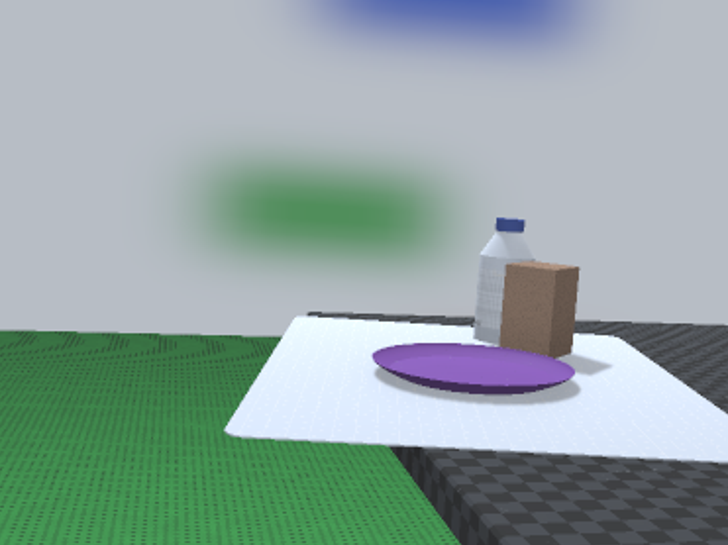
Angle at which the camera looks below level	6°
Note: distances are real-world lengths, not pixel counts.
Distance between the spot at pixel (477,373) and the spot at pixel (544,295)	13.1 cm
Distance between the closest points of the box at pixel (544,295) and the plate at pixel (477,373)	3.2 cm
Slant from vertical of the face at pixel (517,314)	0°
